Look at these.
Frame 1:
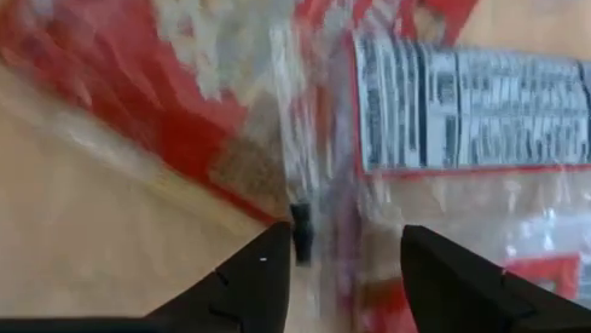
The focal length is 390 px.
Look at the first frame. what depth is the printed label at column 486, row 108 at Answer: ~11.4 cm.
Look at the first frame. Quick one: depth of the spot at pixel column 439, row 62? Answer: ~11.1 cm.
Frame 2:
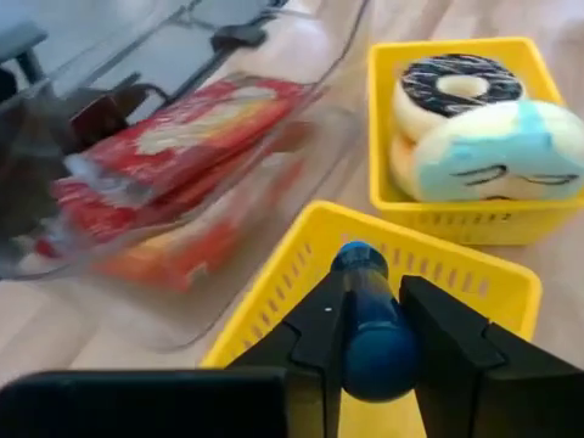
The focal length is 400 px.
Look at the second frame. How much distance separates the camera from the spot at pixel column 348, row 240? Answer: ~19.8 cm.
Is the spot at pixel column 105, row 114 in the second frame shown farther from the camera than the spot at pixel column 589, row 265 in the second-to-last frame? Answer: Yes.
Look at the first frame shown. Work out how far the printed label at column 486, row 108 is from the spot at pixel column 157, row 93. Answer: ~9.5 cm.
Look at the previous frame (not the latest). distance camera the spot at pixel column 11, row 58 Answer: ~9.8 cm.
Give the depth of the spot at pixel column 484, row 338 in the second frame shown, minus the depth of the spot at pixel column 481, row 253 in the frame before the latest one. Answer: -5.5 cm.
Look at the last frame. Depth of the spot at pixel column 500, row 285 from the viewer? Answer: ~16.4 cm.
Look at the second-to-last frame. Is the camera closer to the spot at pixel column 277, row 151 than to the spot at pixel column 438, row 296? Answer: No.
